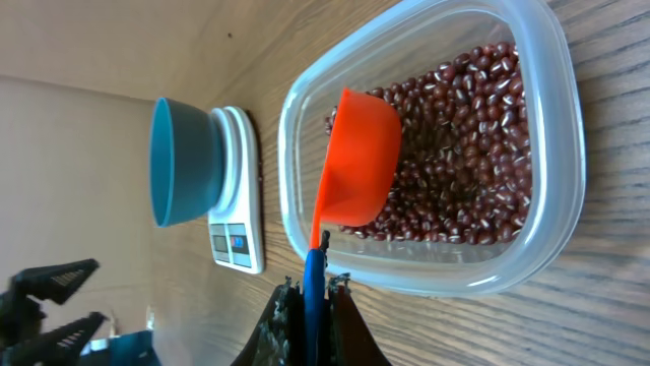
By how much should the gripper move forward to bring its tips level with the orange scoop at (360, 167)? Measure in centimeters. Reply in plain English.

In the gripper's forward direction, the gap from the tips to the orange scoop at (360, 167) measures 5.5 cm.

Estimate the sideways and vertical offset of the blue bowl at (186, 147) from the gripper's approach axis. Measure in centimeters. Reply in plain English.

To center the blue bowl at (186, 147) on the tool axis, the gripper moves 15.2 cm left and 4.6 cm down.

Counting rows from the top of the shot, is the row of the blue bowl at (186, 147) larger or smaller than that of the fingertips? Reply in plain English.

The row number is smaller for the blue bowl at (186, 147).

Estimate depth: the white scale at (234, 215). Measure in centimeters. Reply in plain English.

In this image, the depth of the white scale at (234, 215) is roughly 42.3 cm.

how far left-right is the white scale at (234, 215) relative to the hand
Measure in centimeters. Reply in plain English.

The lateral move that lines the hand up with the white scale at (234, 215) is 11.5 cm left.

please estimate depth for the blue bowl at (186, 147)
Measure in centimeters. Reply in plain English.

From where the picture was taken, the blue bowl at (186, 147) is about 36.4 cm away.

